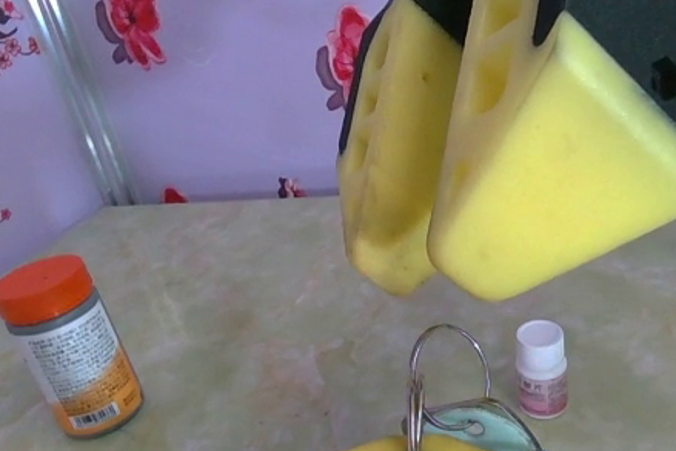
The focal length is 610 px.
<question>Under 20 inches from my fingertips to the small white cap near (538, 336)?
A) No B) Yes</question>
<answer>B)</answer>
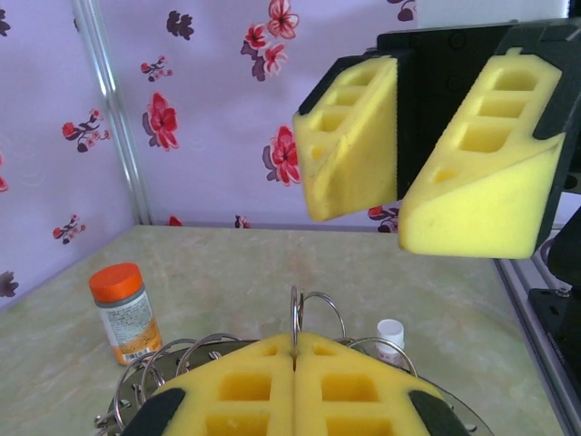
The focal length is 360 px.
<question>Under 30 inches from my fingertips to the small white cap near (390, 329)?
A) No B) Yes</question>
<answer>B)</answer>
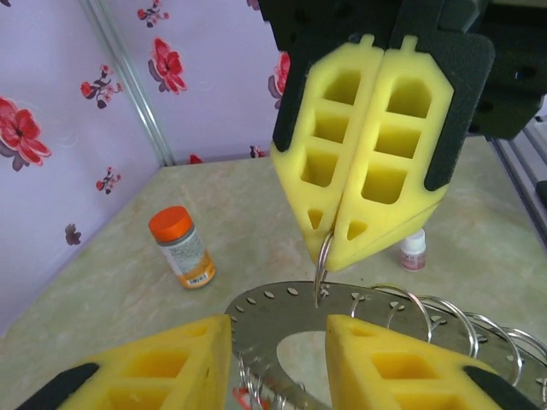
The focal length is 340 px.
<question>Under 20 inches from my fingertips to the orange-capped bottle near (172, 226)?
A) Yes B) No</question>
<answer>A)</answer>
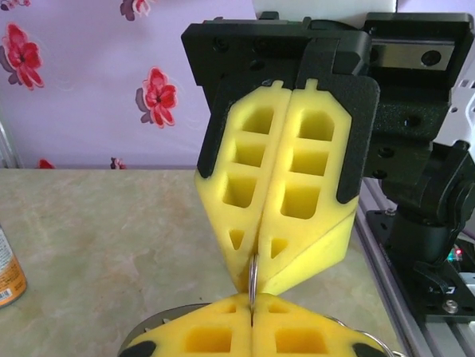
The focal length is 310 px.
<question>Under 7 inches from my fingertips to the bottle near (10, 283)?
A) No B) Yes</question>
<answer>A)</answer>
